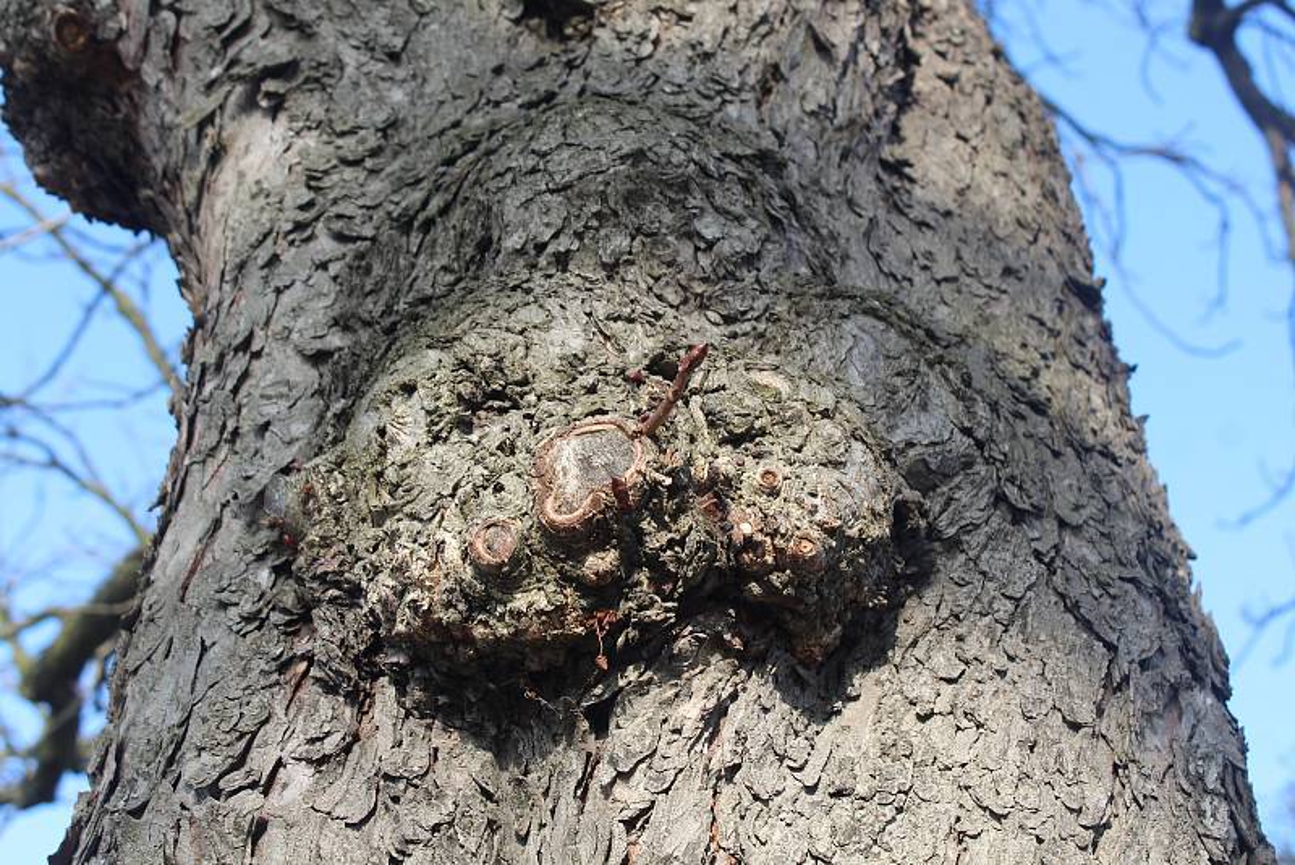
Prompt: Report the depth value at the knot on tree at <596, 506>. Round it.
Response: Roughly 102 centimeters

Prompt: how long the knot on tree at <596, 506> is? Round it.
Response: Roughly 37 centimeters

